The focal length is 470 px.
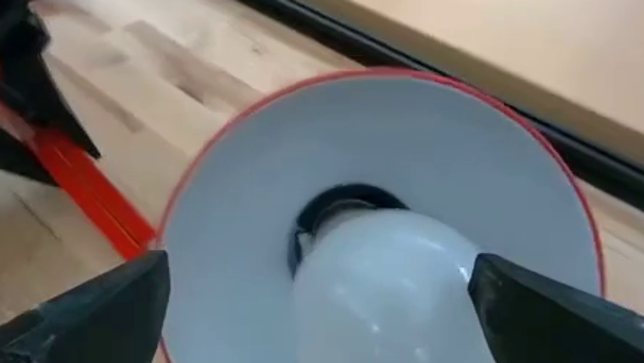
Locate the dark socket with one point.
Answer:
[344,207]

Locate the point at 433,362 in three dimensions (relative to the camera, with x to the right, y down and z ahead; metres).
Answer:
(0.028, 0.046, 0.120)

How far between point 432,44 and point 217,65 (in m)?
0.206

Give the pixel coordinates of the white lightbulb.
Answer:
(381, 314)

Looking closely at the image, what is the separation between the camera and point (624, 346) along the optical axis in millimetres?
68

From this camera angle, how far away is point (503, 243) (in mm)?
156

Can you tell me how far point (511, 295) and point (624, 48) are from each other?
1.651 ft

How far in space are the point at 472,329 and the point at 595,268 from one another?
0.051 m

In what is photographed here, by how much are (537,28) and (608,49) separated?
69 millimetres

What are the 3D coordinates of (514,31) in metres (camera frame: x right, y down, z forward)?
(0.192, -0.150, 0.488)

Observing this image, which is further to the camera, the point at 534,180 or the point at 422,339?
the point at 534,180

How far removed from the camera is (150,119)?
1.055 ft

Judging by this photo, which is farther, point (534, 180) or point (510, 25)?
point (510, 25)

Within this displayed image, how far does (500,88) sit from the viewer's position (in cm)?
43.1

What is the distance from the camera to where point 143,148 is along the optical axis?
0.301m

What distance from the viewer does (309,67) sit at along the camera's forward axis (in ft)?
1.309

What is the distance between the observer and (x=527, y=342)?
0.089 meters

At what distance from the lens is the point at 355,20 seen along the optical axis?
487 mm

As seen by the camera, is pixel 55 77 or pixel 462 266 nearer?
pixel 462 266
